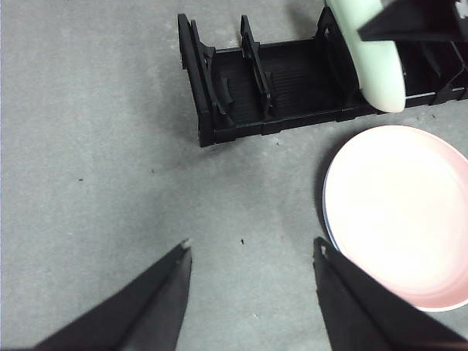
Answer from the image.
Q: How far is the black rack at pixel (243, 97) from my fingertips, in millimeters? A rough figure will do.
A: 326 mm
Q: Could you work out how far sideways the hand must move to line up with the pink plate at pixel (410, 208), in millimeters? A rough figure will do.
A: right by 180 mm
Q: Distance from the jaw tips to the pink plate at pixel (410, 208) along the approach axis, in millimeters? A rough figure will do.
A: 258 mm
